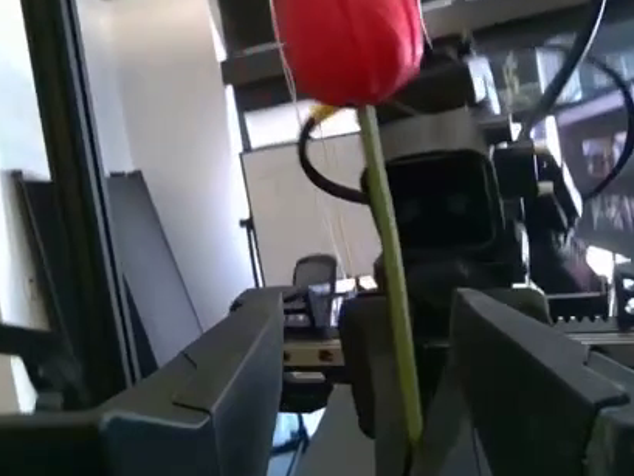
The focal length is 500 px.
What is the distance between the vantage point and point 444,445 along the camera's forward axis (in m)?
0.146

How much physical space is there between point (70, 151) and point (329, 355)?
1.108 ft

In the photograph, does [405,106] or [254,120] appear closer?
[405,106]

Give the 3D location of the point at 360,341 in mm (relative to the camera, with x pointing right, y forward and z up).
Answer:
(15, 177, -36)

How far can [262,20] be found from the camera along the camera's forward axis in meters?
3.548

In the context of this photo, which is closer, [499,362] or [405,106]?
[499,362]

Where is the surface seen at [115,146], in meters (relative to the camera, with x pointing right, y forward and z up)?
(-1.356, 3.400, 0.618)

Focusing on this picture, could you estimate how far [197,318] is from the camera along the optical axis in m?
3.426

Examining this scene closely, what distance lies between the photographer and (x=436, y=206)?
0.191m

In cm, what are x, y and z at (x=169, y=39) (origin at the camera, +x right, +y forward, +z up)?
(-100.6, 341.8, 135.9)

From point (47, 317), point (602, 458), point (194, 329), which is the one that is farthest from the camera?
point (194, 329)

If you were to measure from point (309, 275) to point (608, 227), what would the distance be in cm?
206.6

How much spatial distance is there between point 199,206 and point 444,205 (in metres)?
3.342

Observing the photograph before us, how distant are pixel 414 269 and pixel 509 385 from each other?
11.1 cm

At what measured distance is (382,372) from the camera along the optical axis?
0.543ft

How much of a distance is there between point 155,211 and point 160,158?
366 millimetres

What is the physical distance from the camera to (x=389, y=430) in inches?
5.85

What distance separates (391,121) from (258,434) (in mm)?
178

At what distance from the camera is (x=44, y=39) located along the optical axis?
41.3 centimetres

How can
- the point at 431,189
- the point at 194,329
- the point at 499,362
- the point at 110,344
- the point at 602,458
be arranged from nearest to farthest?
1. the point at 602,458
2. the point at 499,362
3. the point at 431,189
4. the point at 110,344
5. the point at 194,329

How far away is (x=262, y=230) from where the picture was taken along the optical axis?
323.5 centimetres

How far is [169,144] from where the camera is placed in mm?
3447
